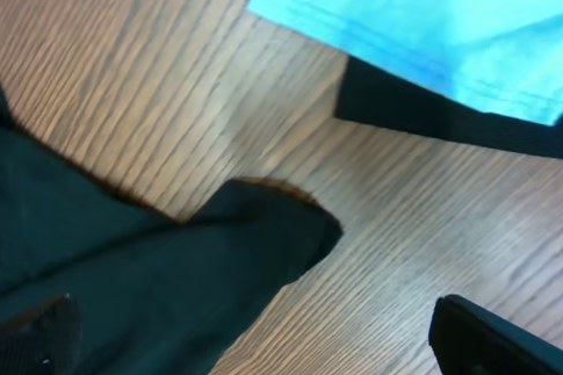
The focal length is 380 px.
How far must I translate sideways so my jaws align with the light blue shirt @ column 445, row 33? In centimetres, please.
=> 10.1 to the right
Looking down the gripper's axis, how far ahead of the tips is the light blue shirt @ column 445, row 33? In centimetres, please. Digits only.
=> 14.3
